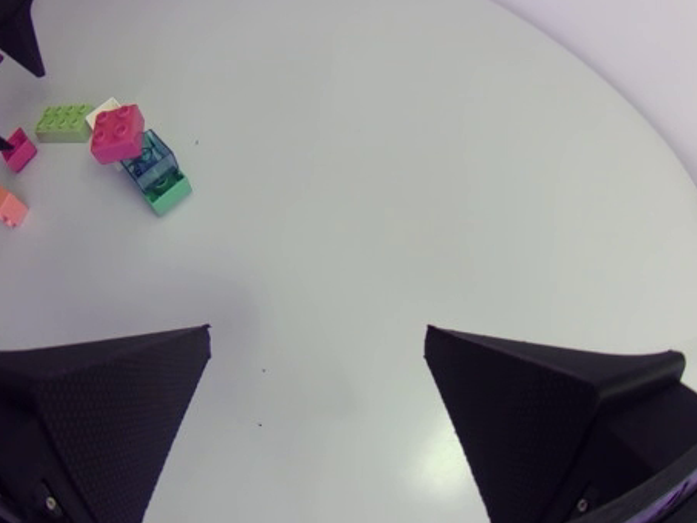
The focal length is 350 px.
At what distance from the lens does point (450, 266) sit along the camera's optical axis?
0.824 ft

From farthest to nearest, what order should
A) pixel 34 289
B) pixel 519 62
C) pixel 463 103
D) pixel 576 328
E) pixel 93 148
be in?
1. pixel 519 62
2. pixel 463 103
3. pixel 576 328
4. pixel 34 289
5. pixel 93 148

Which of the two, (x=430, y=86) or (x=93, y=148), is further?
(x=430, y=86)

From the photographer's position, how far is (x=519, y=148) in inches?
12.09

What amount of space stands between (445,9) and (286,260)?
0.42 meters

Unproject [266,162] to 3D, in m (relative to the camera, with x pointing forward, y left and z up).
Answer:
(0.255, 0.062, 0.076)

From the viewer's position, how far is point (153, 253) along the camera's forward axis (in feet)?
0.71

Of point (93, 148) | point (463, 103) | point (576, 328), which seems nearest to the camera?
point (93, 148)

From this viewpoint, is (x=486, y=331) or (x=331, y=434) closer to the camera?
(x=331, y=434)

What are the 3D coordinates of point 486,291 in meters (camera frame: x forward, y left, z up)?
(0.250, -0.105, -0.023)

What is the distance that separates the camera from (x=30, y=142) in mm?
208

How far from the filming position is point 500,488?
0.226 ft

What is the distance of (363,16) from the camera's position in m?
0.34

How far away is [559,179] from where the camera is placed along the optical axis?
1.000 ft

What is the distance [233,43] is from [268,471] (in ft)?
1.24

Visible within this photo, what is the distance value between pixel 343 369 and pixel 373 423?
0.04 meters

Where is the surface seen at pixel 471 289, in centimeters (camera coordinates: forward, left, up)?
(24.8, -9.1, -2.1)

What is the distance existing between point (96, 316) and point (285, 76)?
0.26 meters

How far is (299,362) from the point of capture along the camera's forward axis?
213 mm

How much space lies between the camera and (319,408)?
205 mm

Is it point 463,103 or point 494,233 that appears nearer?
point 494,233

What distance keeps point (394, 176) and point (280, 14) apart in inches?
9.72

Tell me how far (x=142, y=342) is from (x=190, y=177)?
19.6cm
